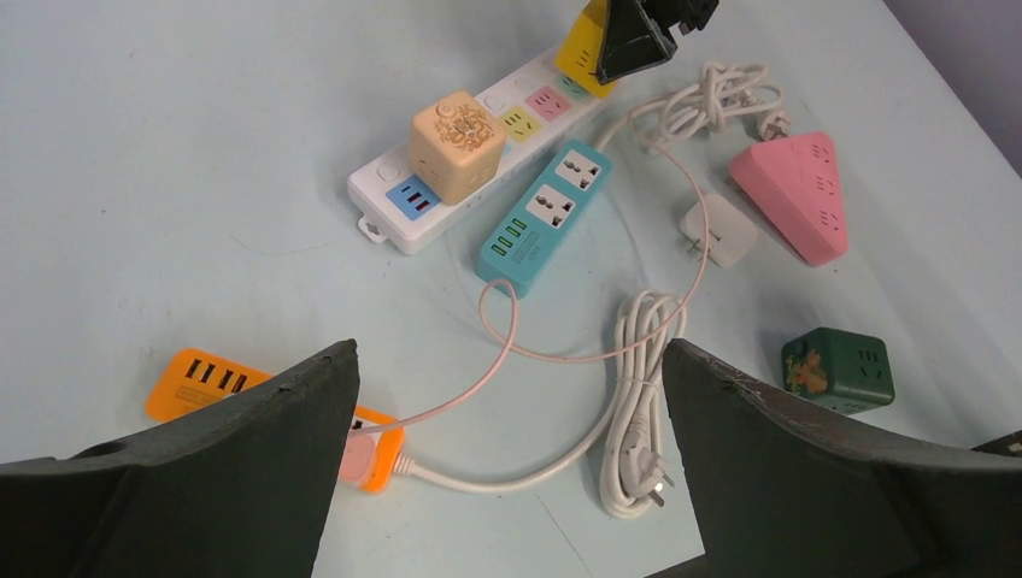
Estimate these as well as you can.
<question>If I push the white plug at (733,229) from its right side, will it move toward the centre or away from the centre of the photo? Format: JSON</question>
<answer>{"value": "toward the centre"}</answer>
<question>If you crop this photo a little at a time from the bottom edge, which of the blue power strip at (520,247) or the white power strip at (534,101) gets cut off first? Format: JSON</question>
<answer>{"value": "the blue power strip"}</answer>
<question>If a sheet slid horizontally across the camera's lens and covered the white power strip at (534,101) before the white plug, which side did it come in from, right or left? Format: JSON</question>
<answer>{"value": "left"}</answer>
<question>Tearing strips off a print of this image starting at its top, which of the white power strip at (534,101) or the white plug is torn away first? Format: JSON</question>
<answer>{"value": "the white power strip"}</answer>
